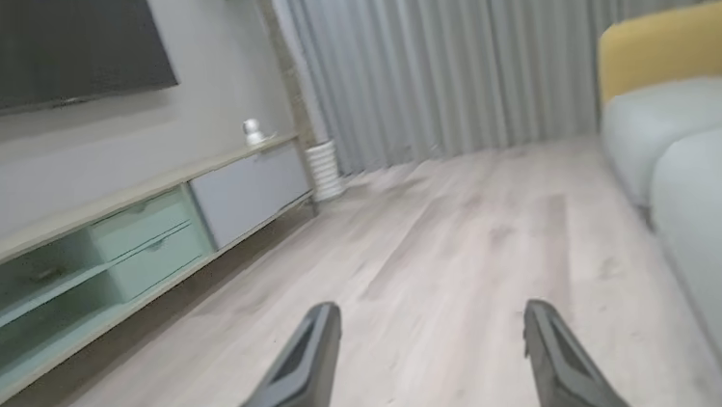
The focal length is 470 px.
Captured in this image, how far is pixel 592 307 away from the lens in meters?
1.180

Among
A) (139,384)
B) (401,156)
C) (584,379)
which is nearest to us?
(584,379)

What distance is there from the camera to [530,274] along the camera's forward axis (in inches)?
57.55

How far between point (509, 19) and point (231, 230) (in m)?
2.335

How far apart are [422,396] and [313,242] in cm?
149.5

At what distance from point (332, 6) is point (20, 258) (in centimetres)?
269.5

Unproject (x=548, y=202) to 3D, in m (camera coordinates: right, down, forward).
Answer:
(0.856, -0.013, 2.084)

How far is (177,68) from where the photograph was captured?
2.664 m

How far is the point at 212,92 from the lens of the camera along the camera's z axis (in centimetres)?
286.6

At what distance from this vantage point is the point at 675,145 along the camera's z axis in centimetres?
124.2

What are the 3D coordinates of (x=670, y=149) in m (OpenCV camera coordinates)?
(0.854, -0.157, 1.230)

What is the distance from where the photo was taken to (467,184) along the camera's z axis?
109.10 inches

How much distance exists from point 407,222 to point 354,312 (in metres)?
0.881

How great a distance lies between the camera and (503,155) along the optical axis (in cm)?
322.4

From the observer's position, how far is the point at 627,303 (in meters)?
1.142

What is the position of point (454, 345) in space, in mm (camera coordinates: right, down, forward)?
(246, 375, 1194)

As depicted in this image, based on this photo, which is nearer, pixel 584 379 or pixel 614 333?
pixel 584 379

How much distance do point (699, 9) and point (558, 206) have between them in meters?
1.228

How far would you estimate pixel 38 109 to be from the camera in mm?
1905

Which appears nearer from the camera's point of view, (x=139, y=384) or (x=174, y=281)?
(x=139, y=384)

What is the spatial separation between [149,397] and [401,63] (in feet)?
9.455

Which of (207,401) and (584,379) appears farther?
(207,401)

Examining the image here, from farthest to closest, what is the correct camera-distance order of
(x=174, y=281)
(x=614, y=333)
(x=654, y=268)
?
1. (x=174, y=281)
2. (x=654, y=268)
3. (x=614, y=333)
